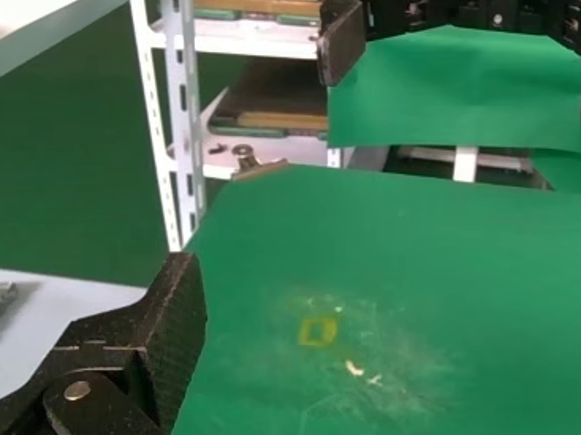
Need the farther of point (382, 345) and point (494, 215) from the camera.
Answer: point (494, 215)
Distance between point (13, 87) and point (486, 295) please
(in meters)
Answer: 3.176 metres
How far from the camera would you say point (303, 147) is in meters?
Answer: 2.065 metres
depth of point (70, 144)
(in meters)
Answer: 2.924 metres
